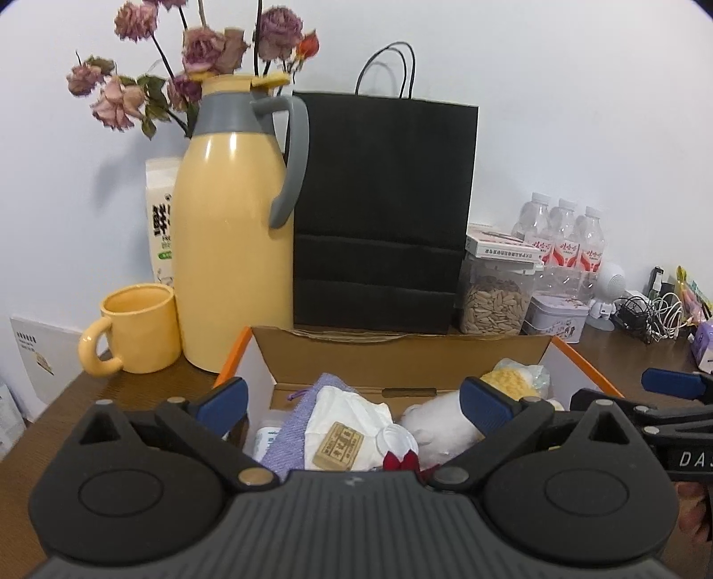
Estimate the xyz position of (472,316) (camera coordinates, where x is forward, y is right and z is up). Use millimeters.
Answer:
(470, 174, -28)

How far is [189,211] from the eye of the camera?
0.940ft

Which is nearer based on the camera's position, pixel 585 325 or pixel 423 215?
pixel 423 215

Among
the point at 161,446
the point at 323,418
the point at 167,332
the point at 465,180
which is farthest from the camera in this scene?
the point at 465,180

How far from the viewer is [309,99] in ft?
1.282

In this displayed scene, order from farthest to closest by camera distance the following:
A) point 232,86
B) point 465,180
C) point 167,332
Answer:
point 465,180 → point 167,332 → point 232,86

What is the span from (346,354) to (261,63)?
36.6 cm

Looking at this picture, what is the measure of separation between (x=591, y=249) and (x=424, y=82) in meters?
0.421

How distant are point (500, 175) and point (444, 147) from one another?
0.182 metres

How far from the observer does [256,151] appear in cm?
29.0

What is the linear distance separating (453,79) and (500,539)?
59.8cm

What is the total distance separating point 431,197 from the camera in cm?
42.0

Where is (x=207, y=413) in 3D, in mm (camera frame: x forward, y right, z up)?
(102, -51, -40)

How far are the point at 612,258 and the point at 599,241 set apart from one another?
110 millimetres

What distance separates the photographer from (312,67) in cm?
45.1

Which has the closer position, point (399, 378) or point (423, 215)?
point (399, 378)

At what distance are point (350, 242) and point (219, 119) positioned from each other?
0.778ft

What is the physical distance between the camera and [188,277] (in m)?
0.310

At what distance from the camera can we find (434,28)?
1.375 ft

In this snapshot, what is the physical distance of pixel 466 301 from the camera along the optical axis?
471mm

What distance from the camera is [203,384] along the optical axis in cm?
32.3

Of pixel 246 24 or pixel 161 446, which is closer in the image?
pixel 161 446

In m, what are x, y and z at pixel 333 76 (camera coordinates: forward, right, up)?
(0.458, -0.035, 0.362)
